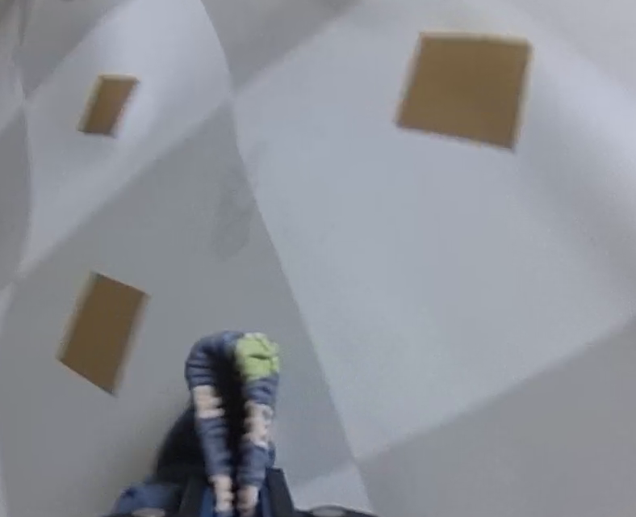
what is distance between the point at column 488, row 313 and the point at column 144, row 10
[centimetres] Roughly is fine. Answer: They're about 34 centimetres apart.
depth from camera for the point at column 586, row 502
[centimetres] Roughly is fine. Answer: It's roughly 13 centimetres from the lens.
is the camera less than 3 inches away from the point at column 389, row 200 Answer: Nope.
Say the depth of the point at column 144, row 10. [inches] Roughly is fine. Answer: Looks like 15 inches.
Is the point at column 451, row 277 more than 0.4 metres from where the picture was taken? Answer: Nope.
